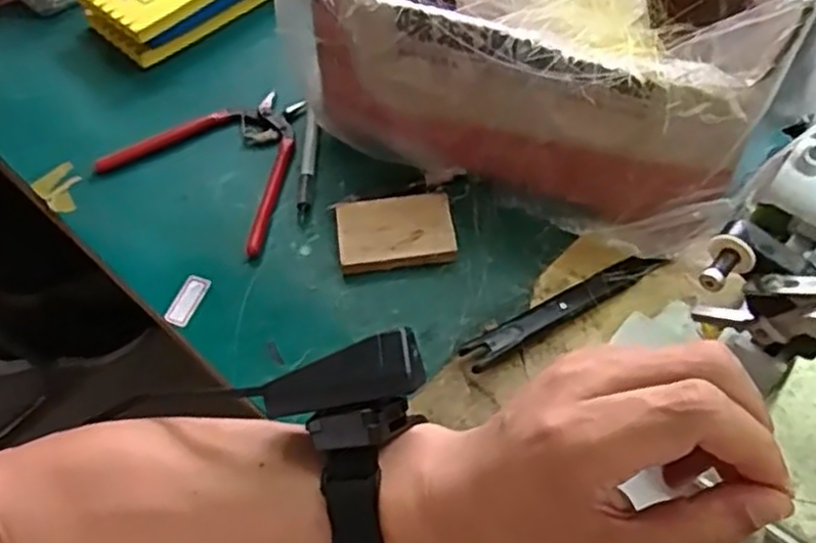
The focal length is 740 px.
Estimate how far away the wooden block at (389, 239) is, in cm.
46.9
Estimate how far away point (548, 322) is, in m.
0.432
